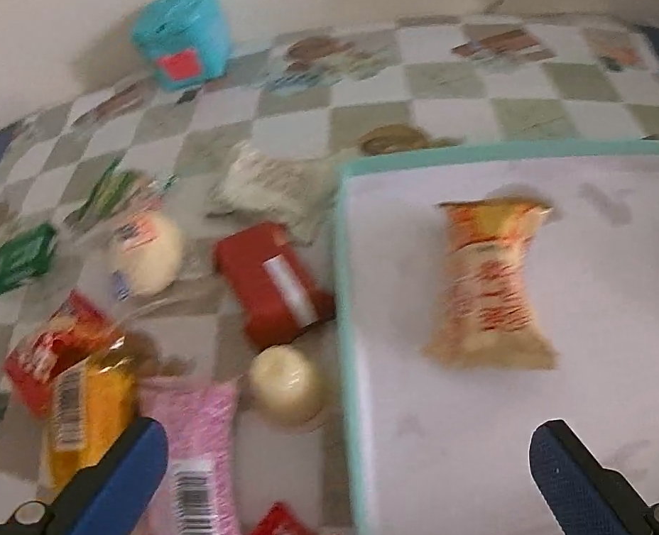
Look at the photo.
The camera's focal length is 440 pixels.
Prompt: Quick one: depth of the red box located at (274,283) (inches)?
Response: Approximately 9.4 in.

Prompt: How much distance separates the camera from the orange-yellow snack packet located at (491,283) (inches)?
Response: Depth: 7.9 in.

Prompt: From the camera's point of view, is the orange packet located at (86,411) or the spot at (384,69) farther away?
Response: That's the spot at (384,69).

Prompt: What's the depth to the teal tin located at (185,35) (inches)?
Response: It's about 14.2 in away.

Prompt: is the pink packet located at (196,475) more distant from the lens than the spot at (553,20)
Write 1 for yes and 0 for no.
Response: 0

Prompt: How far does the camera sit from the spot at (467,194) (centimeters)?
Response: I'd estimate 27.7 cm.

